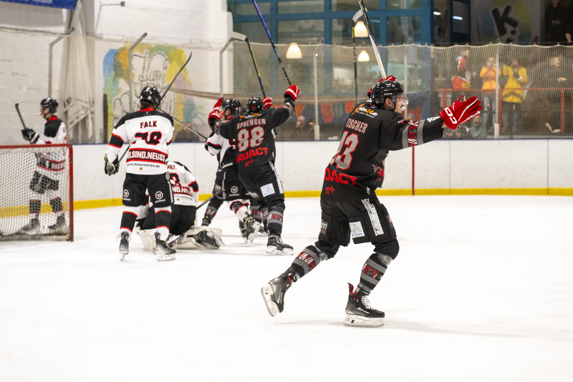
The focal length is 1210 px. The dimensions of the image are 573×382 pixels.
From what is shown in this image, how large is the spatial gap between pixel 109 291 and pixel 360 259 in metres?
2.65

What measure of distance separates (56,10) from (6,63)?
2596 mm

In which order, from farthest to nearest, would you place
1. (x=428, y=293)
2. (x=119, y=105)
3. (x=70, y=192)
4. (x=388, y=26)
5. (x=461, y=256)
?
1. (x=388, y=26)
2. (x=119, y=105)
3. (x=70, y=192)
4. (x=461, y=256)
5. (x=428, y=293)

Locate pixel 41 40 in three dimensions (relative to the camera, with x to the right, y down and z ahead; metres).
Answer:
(-3.80, -2.34, 18.72)

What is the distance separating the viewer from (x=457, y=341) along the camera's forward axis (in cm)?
548

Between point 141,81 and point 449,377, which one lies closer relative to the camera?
point 449,377

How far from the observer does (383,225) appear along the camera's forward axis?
20.0 ft

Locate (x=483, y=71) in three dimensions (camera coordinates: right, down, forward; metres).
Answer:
(3.18, -1.92, 19.50)

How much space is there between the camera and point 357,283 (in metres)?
8.12

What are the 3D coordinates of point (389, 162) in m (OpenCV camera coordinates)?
(1.74, -0.48, 20.34)

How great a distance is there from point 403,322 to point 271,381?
1720 mm

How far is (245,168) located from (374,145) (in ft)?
15.7

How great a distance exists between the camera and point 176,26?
965 inches

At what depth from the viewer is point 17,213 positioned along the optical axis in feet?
44.2

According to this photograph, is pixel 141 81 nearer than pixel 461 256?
No

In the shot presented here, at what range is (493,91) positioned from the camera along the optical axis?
1937 cm

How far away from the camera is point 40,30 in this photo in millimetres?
20344

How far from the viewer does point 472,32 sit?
3153 cm

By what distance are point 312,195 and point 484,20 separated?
1292cm

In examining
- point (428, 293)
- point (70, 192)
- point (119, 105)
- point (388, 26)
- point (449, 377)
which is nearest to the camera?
point (449, 377)

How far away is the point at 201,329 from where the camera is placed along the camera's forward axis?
5945 millimetres

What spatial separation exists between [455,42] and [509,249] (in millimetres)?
20301

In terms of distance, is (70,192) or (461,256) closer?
(461,256)
